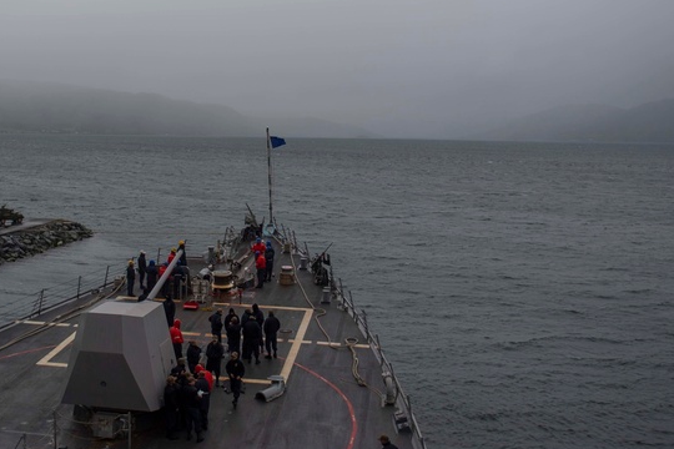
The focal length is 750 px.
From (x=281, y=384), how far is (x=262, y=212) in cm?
6259

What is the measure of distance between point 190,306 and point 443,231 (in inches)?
1808

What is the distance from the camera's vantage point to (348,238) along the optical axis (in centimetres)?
6221

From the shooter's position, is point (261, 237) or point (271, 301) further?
point (261, 237)

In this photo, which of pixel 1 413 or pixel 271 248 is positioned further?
pixel 271 248

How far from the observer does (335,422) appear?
15853 millimetres

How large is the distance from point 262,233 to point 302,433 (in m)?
22.5

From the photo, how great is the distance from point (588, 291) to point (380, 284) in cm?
1168

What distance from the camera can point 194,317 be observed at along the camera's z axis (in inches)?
918

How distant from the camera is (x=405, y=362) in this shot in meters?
30.7

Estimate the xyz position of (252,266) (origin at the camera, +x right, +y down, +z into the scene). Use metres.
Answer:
(-3.48, 1.71, 30.97)

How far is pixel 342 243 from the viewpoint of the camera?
5963cm

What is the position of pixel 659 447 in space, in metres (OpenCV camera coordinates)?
(9.39, 6.51, 24.58)

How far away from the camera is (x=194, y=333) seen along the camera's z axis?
21.7 m

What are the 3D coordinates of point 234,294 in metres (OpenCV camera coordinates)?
(-3.48, 2.36, 25.35)

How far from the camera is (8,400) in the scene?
15.4 m

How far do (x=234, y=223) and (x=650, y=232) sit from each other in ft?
120

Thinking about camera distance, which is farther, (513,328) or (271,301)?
(513,328)

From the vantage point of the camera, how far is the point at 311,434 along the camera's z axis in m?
15.2

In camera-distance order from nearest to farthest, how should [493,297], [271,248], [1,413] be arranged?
[1,413] → [271,248] → [493,297]

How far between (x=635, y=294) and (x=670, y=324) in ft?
21.2

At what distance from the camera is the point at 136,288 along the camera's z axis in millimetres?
28546

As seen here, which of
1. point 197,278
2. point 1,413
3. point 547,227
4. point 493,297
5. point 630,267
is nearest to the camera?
point 1,413
